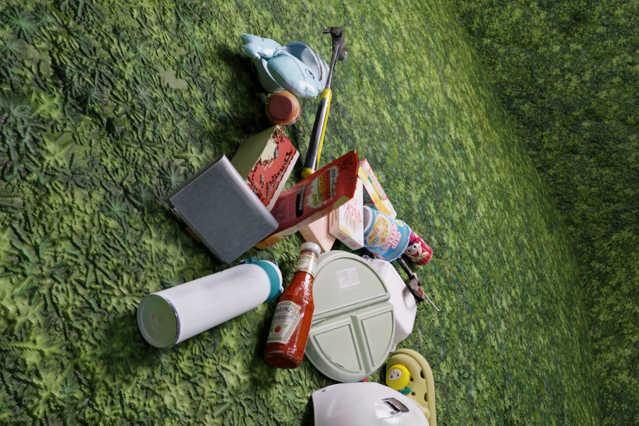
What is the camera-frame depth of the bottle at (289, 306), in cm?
84.3
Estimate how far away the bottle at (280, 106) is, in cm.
93.2
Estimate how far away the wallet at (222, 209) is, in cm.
75.4
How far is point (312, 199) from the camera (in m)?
0.783
